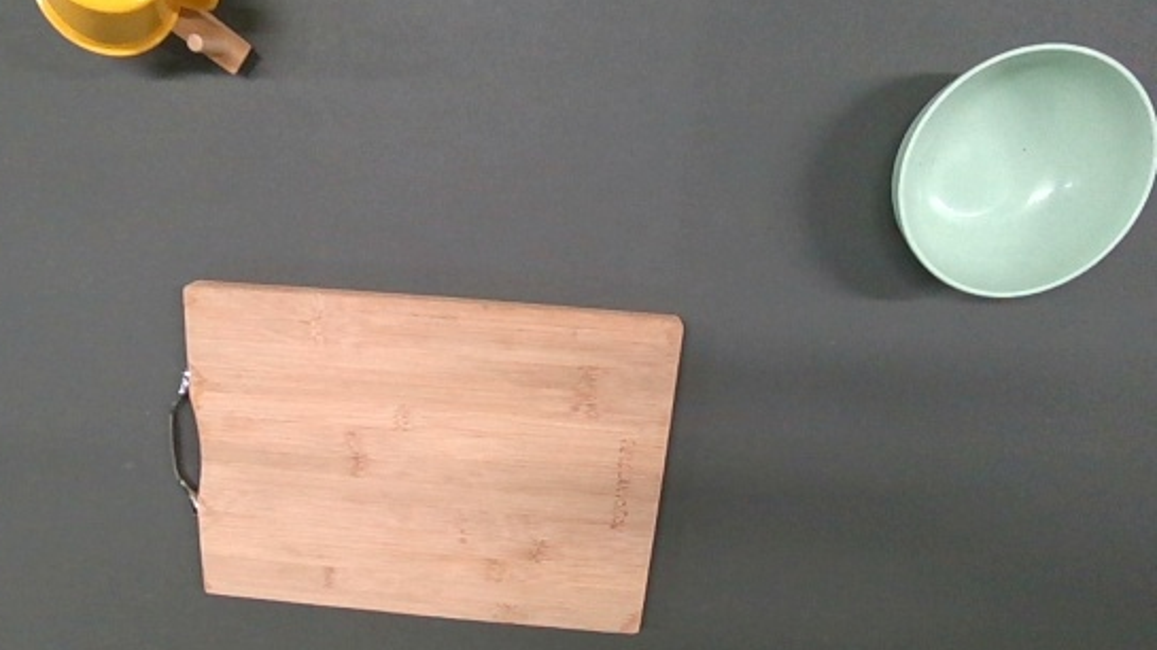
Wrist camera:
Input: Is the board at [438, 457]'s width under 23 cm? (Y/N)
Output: N
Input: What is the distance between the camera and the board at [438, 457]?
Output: 57 cm
